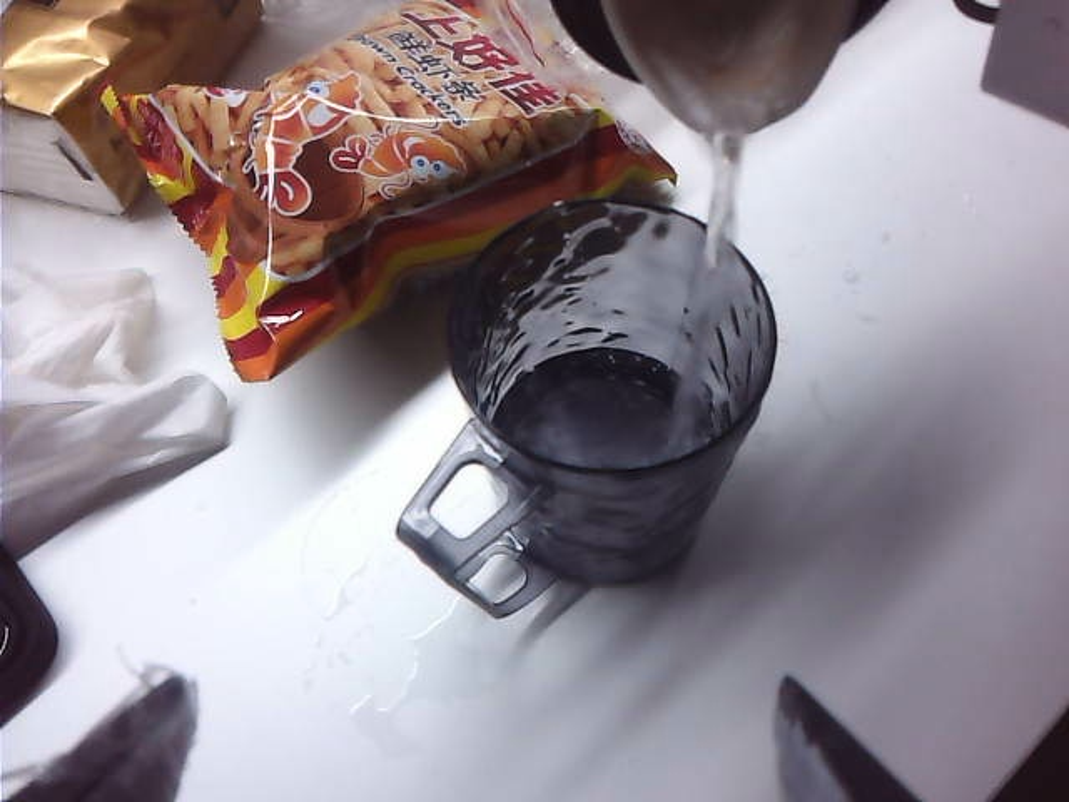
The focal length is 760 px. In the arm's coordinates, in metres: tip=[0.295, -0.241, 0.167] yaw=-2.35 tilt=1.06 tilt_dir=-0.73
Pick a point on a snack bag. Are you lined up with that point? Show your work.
Snack bag: pixel (386, 159)
Going straight down, the gripper lands at: (554, 801)
Offset right in the image ≈ -0.052 m
Offset up in the image ≈ 0.178 m
Image right, in the arm's axes = (cos(yaw), sin(yaw)) = (cos(-2.35), sin(-2.35)) = (-0.703, -0.711)
Image up, in the arm's axes = (-sin(yaw), cos(yaw)) = (0.711, -0.703)
Move = offset right × image right + offset up × image up = -0.052 × (-0.703, -0.711) + 0.178 × (0.711, -0.703) = (0.163, -0.088) m
Target = tip + move = (0.295, -0.241) + (0.163, -0.088) = (0.458, -0.329) m
Distance to move = √(0.163² + (-0.088)²) = 0.185 m
Lined up (within 0.02 m)? 0.185 ≥ 0.02, so no
